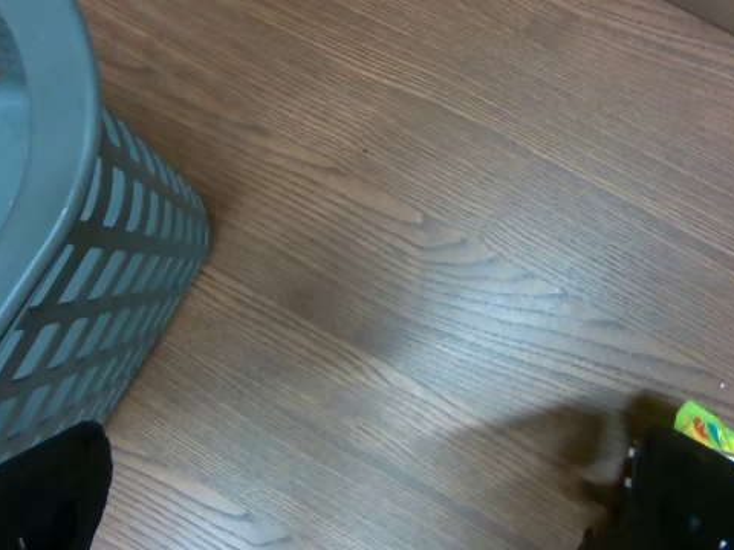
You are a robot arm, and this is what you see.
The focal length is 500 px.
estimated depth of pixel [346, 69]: 415 millimetres
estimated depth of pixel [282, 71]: 416 millimetres
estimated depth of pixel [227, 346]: 411 millimetres
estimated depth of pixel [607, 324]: 405 millimetres
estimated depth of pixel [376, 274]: 410 millimetres
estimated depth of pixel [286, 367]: 409 millimetres
